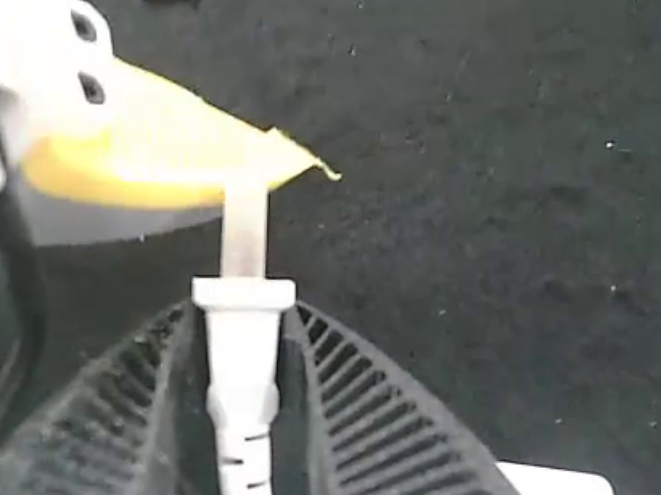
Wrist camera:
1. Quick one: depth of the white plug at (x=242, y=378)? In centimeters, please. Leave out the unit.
11.9
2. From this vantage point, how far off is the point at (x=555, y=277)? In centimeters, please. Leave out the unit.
20.9
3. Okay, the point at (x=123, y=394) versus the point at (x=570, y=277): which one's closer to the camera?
point at (x=123, y=394)
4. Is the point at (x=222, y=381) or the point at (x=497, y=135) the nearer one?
point at (x=222, y=381)
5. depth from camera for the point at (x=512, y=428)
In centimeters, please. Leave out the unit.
19.3
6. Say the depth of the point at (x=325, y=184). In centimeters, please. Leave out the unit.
20.8
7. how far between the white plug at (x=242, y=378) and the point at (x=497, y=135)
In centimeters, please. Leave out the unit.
13.3
